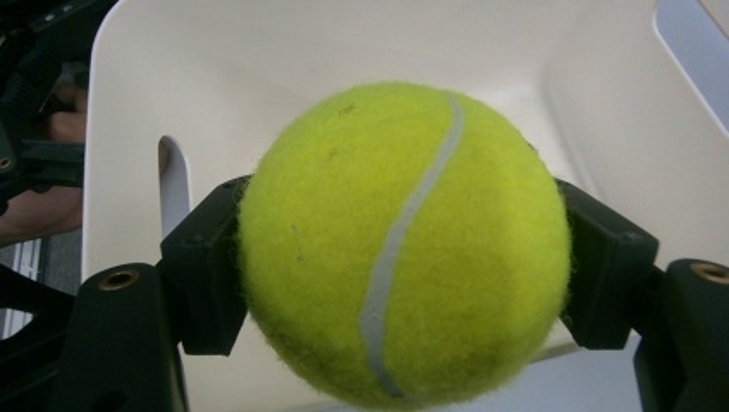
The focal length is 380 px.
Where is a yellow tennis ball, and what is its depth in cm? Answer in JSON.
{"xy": [403, 234], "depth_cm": 6.3}
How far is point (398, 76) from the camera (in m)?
0.256
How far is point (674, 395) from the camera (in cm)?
6.2
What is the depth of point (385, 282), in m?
0.063
